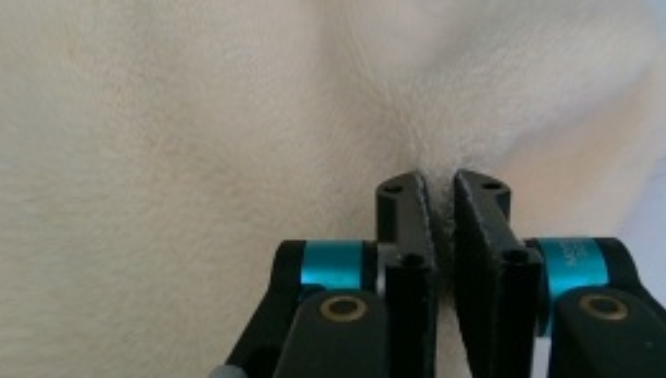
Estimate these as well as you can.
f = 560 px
> how far away is point x=481, y=323 from the camera in this shot
8.5 centimeters.
> How far off is point x=338, y=126 from whoever took this picture?
Its depth is about 17.2 centimeters.
> Measure how far point x=315, y=302 and point x=481, y=323 are from each other.
That's roughly 2.9 centimeters.
> Compute the norm of the vector from point x=338, y=126 to point x=606, y=287.
I'd say 10.8 centimeters.
> Is it point x=606, y=287 or point x=450, y=264 that's closer to the camera?
Point x=606, y=287 is in front.
> Estimate the distance between the camera and point x=315, y=302.
I'd say 7.2 centimeters.
> From where this photo was taken, how far away is point x=330, y=302?
Close to 7.2 centimeters.
